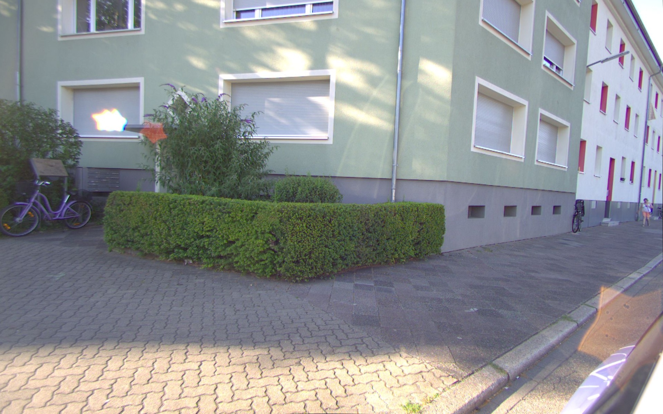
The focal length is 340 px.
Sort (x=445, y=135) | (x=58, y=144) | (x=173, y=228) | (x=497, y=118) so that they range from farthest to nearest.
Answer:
(x=497, y=118) > (x=58, y=144) > (x=445, y=135) > (x=173, y=228)

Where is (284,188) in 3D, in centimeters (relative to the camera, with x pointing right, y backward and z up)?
(-79, -635, 27)

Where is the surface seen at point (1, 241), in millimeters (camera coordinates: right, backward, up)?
(-5939, -6262, -676)

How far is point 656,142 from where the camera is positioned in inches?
1057

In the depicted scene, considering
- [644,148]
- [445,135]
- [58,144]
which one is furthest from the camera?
[644,148]

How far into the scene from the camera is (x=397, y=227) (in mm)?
6312

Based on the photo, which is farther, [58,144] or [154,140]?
[58,144]

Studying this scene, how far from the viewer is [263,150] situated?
28.5 feet

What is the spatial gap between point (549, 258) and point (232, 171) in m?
7.33

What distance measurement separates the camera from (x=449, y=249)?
7.95 m

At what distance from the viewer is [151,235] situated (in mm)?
5447

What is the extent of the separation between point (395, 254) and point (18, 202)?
750 centimetres

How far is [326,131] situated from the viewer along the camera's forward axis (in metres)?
8.64

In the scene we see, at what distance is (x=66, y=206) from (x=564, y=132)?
622 inches

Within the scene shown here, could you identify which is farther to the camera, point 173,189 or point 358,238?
point 173,189

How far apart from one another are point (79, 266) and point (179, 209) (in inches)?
62.5

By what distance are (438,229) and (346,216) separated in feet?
8.81

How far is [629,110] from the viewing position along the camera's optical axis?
20624 mm

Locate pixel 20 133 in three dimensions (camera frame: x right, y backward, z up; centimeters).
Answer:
(-654, -730, 143)

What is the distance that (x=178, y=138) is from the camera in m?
6.21

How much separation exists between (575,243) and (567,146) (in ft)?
13.5

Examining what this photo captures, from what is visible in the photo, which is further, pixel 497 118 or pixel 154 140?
pixel 497 118

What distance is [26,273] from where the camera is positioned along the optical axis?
4.57 meters
